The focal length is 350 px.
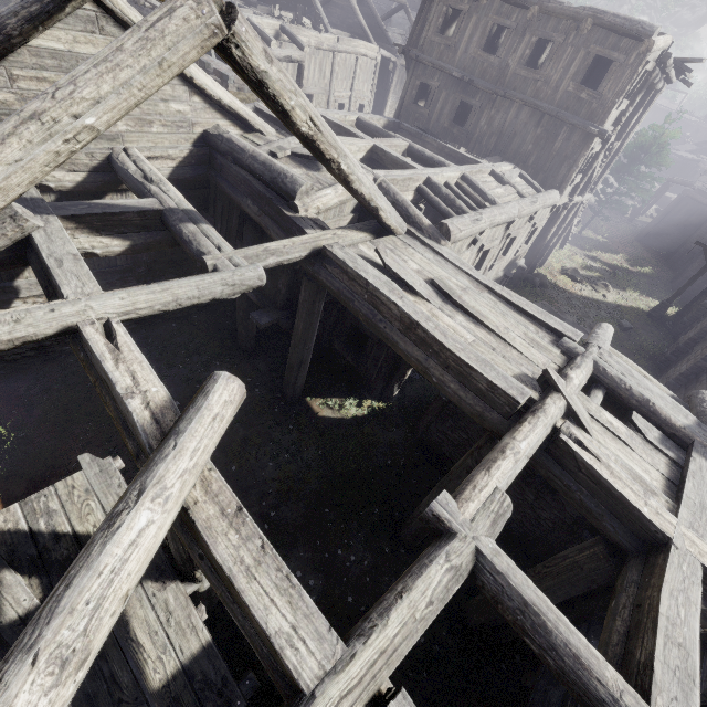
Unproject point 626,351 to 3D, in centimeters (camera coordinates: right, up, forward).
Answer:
(1480, 9, 1914)

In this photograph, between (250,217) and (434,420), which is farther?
(434,420)

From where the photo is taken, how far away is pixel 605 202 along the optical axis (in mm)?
27453

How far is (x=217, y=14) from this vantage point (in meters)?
3.29

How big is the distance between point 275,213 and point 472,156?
383 inches

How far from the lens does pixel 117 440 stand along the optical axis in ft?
28.4

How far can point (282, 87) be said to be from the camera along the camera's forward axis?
415cm

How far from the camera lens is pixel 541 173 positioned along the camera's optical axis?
50.4 feet

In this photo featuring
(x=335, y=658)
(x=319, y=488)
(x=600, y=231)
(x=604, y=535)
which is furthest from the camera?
(x=600, y=231)

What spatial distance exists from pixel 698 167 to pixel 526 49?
187ft

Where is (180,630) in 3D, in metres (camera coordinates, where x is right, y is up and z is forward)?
(-2.31, -3.69, 4.72)

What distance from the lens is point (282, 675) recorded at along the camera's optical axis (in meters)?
2.75

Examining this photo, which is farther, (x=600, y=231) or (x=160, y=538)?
(x=600, y=231)

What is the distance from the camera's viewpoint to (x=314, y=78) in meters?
24.8

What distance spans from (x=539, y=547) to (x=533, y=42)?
18132 millimetres

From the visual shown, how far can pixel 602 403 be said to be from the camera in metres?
6.52

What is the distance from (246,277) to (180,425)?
9.56 ft

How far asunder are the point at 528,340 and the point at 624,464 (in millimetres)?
2342

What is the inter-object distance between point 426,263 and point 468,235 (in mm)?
2140

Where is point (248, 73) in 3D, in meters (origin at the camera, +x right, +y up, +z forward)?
(-1.15, 3.06, 3.87)

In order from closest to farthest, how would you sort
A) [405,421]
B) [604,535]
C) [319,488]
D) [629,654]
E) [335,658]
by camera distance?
1. [335,658]
2. [629,654]
3. [604,535]
4. [319,488]
5. [405,421]

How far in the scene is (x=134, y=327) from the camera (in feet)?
35.3

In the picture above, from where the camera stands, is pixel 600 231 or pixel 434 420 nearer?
pixel 434 420
